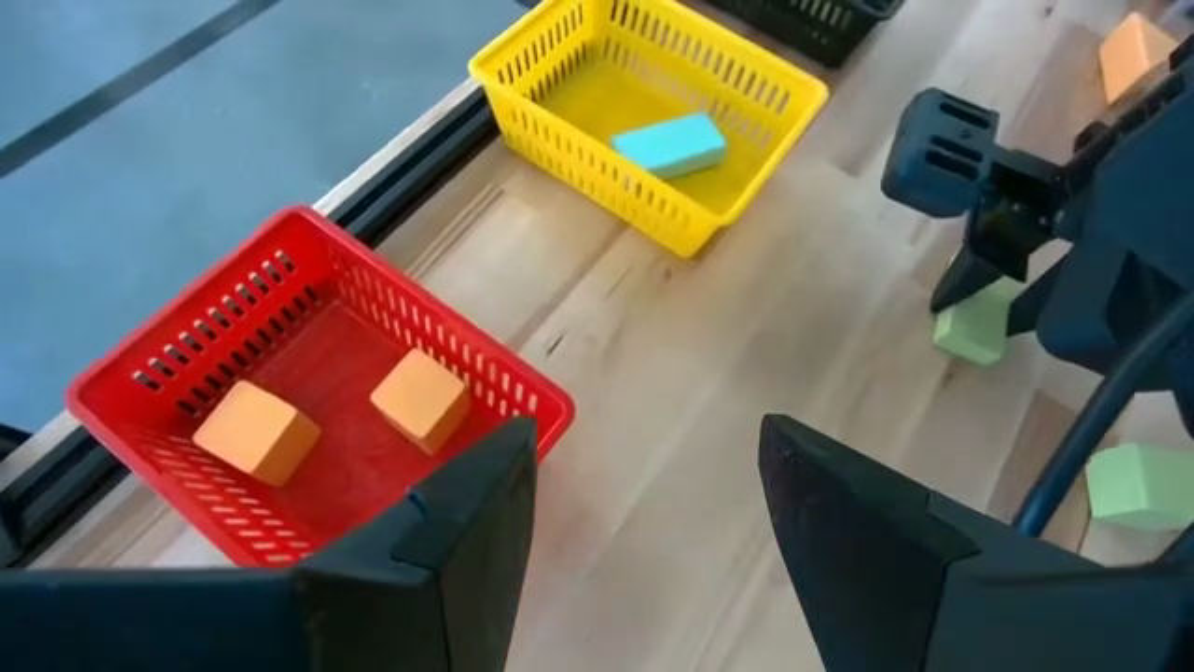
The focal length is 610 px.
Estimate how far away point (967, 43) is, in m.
0.423
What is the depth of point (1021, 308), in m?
0.310
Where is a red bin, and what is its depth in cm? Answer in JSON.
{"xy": [504, 379], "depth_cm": 24.8}
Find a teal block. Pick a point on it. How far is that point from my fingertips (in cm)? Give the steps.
Where the fingertips would meet: pixel (656, 446), depth ~ 11.0 cm
Teal block: pixel (666, 144), depth ~ 33.5 cm
Forward = object depth - fingertip depth = 33.5 - 11.0 = 22.5 cm
Right of the fingertips ~ 2.7 cm
Down from the fingertips ~ -12.8 cm
Distance = sqrt(forward**2 + right**2 + down**2) = sqrt(22.5**2 + 2.7**2 + (-12.8)**2) = 26.0 cm
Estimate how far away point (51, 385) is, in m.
1.091
